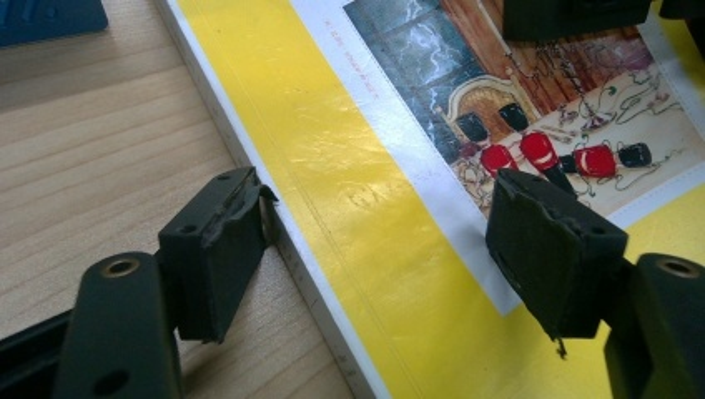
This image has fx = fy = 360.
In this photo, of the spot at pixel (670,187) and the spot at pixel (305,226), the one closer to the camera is the spot at pixel (305,226).
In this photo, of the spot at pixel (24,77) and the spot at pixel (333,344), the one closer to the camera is the spot at pixel (333,344).
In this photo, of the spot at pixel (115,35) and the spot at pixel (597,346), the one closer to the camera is the spot at pixel (597,346).
